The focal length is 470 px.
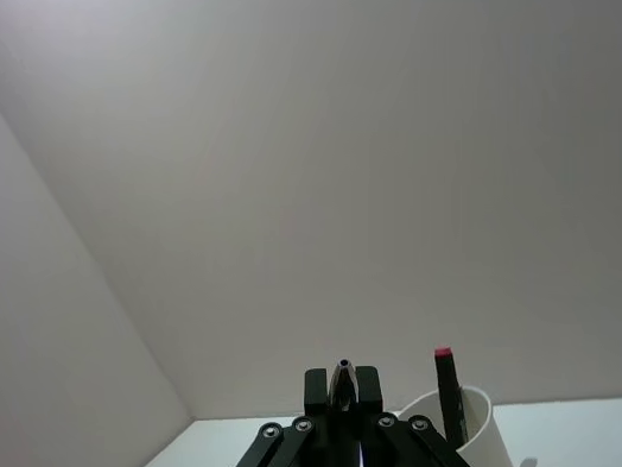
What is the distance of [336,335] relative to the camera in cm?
61.5

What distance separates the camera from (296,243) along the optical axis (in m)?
0.59

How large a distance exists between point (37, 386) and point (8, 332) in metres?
0.10

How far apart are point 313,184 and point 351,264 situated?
0.338ft

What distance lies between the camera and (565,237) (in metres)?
0.39

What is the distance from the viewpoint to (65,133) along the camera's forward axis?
771mm

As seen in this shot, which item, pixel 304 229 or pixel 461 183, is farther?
pixel 304 229

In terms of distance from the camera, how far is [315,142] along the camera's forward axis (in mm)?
505

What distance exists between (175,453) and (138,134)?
547 millimetres

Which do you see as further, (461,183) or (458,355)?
(458,355)

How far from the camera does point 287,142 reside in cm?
52.6

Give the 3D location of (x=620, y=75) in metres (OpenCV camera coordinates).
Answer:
(0.221, -0.113, 0.325)

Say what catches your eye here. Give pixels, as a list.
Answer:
- cup (470, 431)

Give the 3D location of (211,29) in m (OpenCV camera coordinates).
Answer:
(-0.108, -0.222, 0.516)

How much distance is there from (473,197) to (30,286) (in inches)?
28.49

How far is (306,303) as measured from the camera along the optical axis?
0.62 metres

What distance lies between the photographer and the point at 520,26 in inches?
13.74
